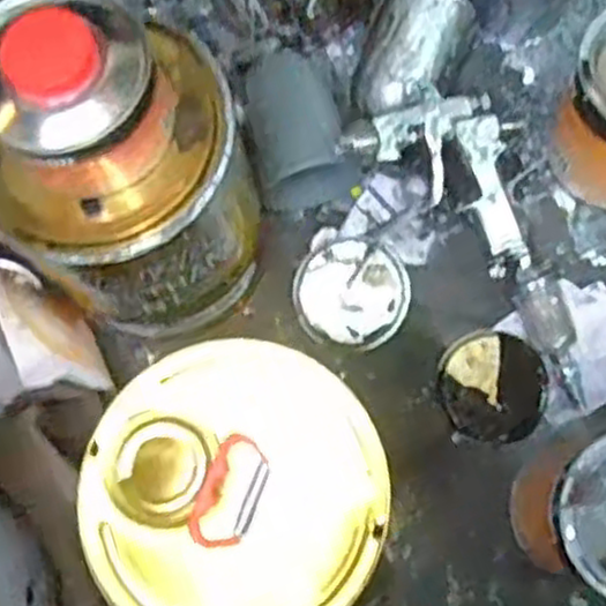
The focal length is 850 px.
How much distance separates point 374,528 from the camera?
46.3 cm

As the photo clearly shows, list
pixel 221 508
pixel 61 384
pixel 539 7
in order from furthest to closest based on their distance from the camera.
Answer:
pixel 539 7 > pixel 61 384 > pixel 221 508

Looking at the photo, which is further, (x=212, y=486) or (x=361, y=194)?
(x=361, y=194)

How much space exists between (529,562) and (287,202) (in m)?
0.339

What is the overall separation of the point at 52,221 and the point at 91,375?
17.7 centimetres

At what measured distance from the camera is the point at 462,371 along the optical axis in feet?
2.192

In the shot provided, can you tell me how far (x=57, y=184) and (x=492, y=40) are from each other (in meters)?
0.430

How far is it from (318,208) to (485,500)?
268 mm

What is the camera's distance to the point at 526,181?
70.5 centimetres

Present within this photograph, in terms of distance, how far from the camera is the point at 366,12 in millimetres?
730

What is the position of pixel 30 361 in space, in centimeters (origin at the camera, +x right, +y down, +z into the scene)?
(-19.4, 4.2, 61.8)

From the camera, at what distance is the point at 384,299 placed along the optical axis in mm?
669

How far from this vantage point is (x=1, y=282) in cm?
61.1

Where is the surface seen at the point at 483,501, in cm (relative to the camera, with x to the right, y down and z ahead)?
(13.8, 15.2, 65.9)

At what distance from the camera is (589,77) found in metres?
0.585

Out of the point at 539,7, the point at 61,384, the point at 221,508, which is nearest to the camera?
the point at 221,508

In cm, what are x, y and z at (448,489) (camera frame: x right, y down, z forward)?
(11.3, 14.4, 66.4)

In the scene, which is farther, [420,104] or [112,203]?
[420,104]

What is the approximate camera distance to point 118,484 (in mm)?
470

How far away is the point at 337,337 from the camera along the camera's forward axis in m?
0.669

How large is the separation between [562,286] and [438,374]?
0.397 ft

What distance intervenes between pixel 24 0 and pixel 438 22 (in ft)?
1.118

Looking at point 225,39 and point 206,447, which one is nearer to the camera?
point 206,447
